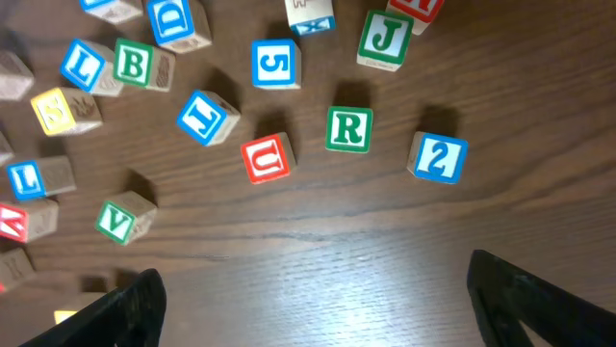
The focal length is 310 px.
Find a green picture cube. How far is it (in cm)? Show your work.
Location: (349, 120)
Edges: (347, 152), (351, 108)
Size in the image = sqrt((351 - 347)**2 + (152 - 108)**2) = 44 px
Physical size ~ 2.9 cm
Distance from the camera = focal length * physical size / size in the image = 310 * 2.9 / 44 = 20.4 cm
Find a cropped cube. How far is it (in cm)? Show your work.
Location: (276, 54)
Edges: (276, 40), (276, 89)
Size in the image = 89 - 40 = 49 px
Physical size ~ 3.2 cm
Distance from the camera = focal length * physical size / size in the image = 310 * 3.2 / 49 = 20.2 cm
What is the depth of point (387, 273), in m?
0.26
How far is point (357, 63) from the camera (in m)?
0.23
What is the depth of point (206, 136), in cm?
22.8
